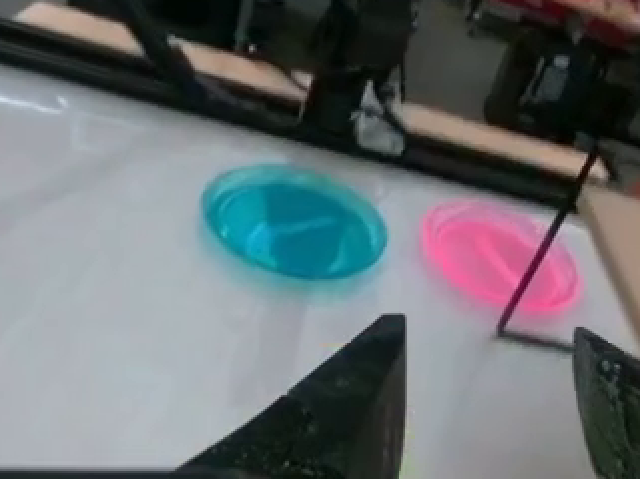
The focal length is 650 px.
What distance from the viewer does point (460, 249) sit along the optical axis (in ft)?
1.896

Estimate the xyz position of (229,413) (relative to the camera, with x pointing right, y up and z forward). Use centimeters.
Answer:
(-5.1, -10.1, 39.2)

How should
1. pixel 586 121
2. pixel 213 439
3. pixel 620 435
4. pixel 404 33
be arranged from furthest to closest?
pixel 586 121, pixel 404 33, pixel 213 439, pixel 620 435

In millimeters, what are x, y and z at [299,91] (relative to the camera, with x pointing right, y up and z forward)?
(-20, 165, 731)

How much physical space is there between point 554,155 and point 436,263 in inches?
13.09

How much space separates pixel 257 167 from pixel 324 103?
11.4cm

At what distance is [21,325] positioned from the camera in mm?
410

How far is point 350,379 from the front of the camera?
0.081 m

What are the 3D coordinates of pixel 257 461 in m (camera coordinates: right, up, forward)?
(-0.006, -0.021, 0.063)

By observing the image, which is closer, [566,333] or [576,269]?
[566,333]

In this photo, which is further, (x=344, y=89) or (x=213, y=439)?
(x=344, y=89)

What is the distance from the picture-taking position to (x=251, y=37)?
2.795 m

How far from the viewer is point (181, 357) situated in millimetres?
419

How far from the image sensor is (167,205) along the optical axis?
1.761 ft

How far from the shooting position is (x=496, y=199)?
67.3cm

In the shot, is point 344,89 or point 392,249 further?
point 344,89

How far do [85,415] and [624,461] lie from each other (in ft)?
1.119

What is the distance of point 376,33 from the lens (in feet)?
1.931

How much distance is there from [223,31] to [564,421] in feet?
8.406

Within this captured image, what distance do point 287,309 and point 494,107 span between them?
270.9 centimetres

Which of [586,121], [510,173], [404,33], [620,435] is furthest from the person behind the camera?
[586,121]

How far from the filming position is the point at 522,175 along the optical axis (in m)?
0.710

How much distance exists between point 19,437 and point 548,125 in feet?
9.033
